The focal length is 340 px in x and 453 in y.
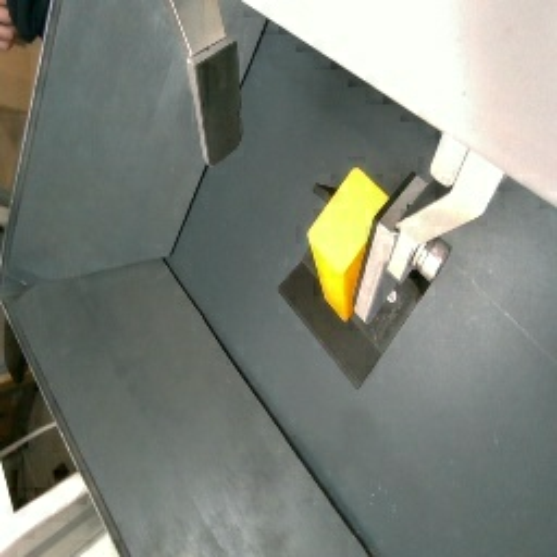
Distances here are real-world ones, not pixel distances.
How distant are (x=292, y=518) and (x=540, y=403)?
0.272m

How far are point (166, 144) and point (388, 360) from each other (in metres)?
0.340

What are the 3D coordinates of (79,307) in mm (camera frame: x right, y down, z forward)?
(-283, 32, 496)

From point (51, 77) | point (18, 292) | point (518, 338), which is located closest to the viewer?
point (518, 338)

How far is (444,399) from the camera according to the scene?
1.128 ft

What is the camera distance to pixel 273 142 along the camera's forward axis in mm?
417

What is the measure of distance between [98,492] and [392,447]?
354mm

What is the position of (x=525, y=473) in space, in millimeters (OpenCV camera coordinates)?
(236, 136, 314)

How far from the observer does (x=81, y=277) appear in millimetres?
514

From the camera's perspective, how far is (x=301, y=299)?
383mm

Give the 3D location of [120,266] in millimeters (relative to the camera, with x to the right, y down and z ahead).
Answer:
(-231, -14, 517)

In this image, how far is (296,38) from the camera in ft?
1.277

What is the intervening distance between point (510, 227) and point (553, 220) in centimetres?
3.1

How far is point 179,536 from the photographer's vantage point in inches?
15.57

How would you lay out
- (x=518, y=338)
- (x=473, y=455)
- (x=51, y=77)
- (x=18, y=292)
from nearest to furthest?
(x=518, y=338)
(x=473, y=455)
(x=51, y=77)
(x=18, y=292)

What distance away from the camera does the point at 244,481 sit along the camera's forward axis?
1.363 ft

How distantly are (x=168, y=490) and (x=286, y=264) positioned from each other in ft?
0.829

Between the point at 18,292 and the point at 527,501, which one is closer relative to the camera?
the point at 527,501

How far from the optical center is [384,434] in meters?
0.378

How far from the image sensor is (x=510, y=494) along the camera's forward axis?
0.321 metres

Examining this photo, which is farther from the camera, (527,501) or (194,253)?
(194,253)

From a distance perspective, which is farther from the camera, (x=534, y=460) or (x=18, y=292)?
(x=18, y=292)

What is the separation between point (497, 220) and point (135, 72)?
16.18 inches
